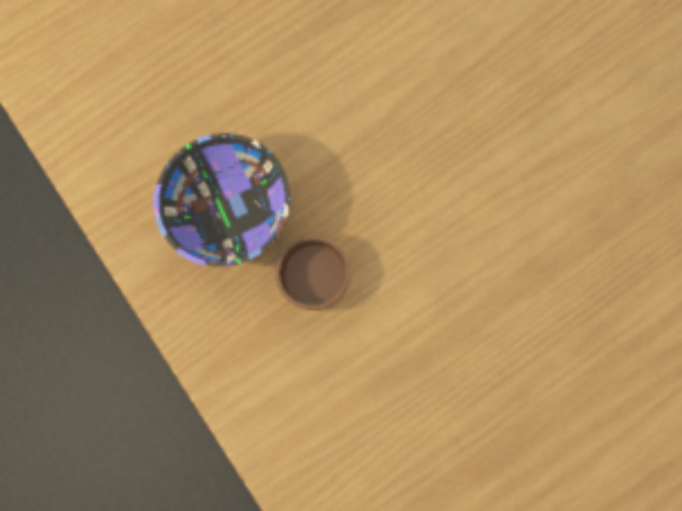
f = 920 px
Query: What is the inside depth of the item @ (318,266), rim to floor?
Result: 2.8 cm.
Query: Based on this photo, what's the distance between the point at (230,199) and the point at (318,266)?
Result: 13.1 cm.
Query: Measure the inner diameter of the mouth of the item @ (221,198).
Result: 14.1 cm.
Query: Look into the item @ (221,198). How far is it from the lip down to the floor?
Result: 5.7 cm.
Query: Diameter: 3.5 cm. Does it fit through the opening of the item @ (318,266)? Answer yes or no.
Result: Yes.
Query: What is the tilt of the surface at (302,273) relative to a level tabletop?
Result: 0°.
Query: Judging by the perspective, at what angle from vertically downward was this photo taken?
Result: 10°.
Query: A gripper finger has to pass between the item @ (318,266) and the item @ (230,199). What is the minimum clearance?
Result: 1.5 cm.
